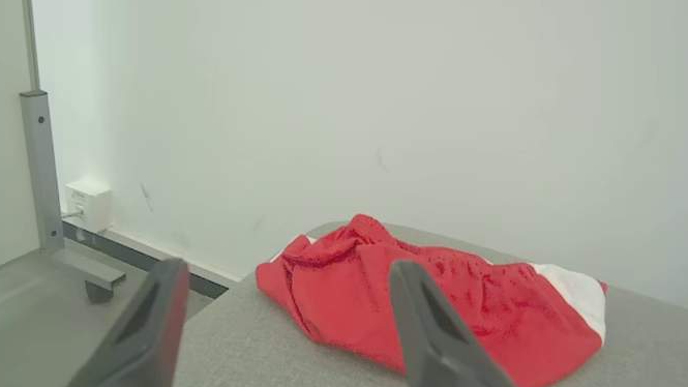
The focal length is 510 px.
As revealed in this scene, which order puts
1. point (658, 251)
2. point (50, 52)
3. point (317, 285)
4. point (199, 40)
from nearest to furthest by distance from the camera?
point (317, 285) → point (658, 251) → point (199, 40) → point (50, 52)

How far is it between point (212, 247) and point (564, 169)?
0.60 metres

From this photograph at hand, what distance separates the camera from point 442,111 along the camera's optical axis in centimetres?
73.5

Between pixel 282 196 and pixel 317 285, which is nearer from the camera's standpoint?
pixel 317 285

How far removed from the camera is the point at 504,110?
0.71 meters

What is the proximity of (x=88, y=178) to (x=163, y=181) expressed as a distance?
214 millimetres

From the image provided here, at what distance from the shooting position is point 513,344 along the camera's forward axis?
1.213 ft

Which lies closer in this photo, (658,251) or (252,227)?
(658,251)

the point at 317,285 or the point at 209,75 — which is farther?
the point at 209,75

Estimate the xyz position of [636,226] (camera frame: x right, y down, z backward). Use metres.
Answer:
(0.365, 0.044, -0.678)

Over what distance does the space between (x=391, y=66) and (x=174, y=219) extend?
50.4cm

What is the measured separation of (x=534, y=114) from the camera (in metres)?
0.69

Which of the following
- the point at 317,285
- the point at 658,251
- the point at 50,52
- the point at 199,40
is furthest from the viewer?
the point at 50,52

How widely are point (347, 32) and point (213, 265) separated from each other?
48.7 cm

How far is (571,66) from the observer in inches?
26.39

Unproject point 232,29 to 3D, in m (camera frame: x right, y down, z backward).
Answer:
(-0.181, -0.263, -0.824)

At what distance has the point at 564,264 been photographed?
71.6 cm

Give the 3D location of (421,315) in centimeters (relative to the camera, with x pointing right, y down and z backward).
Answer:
(1.4, 2.2, -9.2)

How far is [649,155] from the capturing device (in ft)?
2.16

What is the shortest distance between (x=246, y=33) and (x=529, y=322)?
626 millimetres

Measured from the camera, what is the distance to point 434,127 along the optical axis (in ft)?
2.44

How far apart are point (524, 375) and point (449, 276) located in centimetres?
9.1

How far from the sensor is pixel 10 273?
98.4 centimetres
